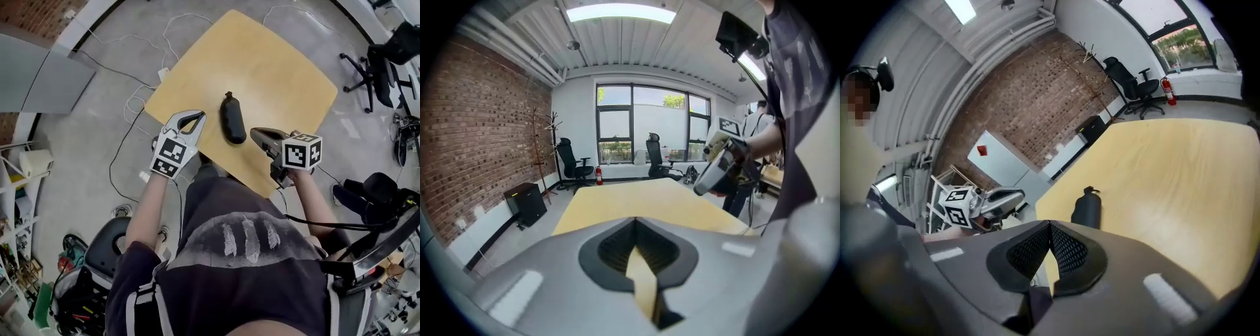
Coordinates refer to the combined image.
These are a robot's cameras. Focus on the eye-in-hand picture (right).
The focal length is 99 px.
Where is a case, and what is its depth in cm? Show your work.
Position in the image: (1086, 209)
Endpoints: (1075, 203), (1101, 209)
Span in pixels = √((1101 - 1075)² + (209 - 203)²) = 27 px
Actual span ≈ 5.8 cm
Distance = focal length · actual span / span in pixels = 99 · 5.8 / 27 = 21.3 cm
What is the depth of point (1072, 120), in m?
1.86
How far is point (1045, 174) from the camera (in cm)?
200.4
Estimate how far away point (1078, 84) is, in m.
1.61
